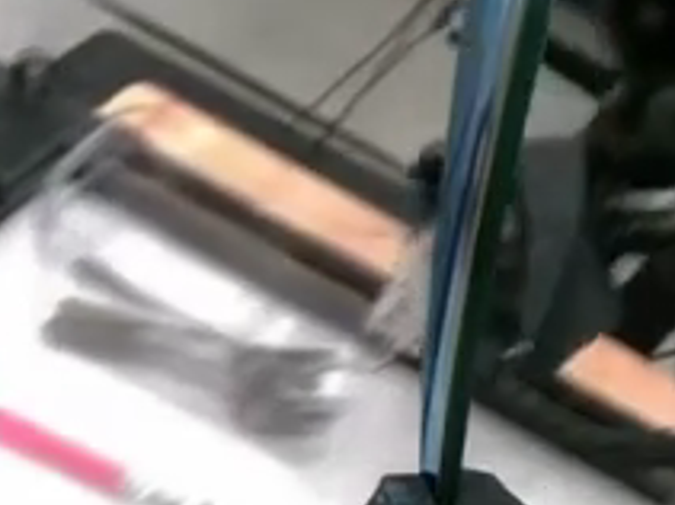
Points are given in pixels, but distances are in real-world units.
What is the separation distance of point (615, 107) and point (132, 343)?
48.4 cm

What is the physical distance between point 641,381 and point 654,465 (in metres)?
0.125

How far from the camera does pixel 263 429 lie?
2.366 feet

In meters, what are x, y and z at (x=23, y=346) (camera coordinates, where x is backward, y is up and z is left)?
(-0.702, -0.065, 0.214)

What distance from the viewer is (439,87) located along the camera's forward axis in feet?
10.361

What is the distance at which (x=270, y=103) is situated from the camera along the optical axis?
9.076 feet

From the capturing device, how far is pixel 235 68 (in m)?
2.839

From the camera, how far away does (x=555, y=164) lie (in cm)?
30.8

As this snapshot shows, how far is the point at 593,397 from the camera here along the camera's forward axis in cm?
86.7

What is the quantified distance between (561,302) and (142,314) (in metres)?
0.526

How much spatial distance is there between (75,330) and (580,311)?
51.1 cm

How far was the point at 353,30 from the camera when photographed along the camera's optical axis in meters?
3.260

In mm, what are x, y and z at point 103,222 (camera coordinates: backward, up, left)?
(-826, 23, 185)

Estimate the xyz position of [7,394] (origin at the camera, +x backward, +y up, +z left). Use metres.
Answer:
(-0.665, -0.093, 0.214)

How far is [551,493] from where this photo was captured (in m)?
0.779

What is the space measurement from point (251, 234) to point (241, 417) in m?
0.196

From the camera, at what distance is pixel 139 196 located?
85.1cm

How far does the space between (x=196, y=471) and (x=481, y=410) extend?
0.257 metres
